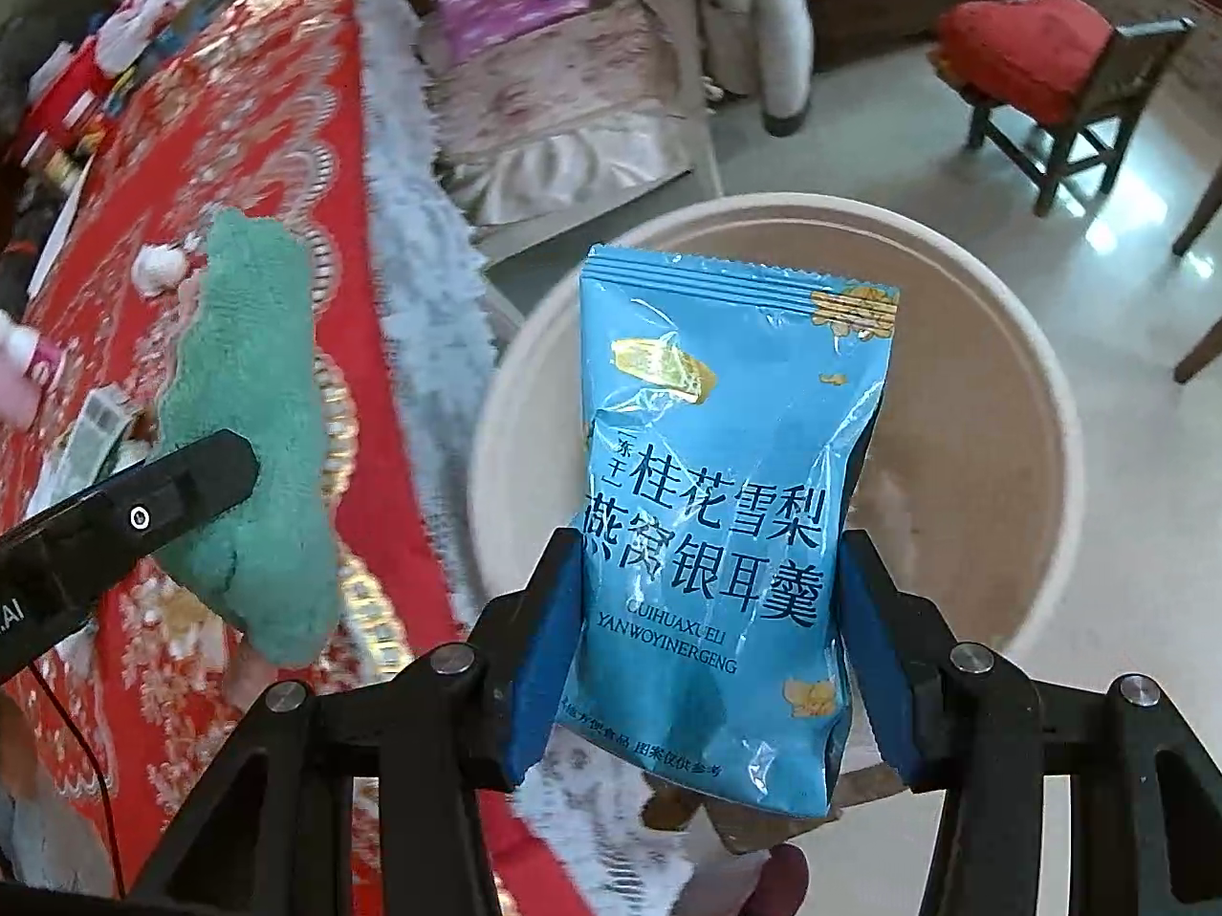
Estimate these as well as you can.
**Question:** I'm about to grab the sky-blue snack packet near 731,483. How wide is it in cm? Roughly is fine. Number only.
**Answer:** 5

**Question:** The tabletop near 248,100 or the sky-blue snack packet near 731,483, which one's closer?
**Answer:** sky-blue snack packet

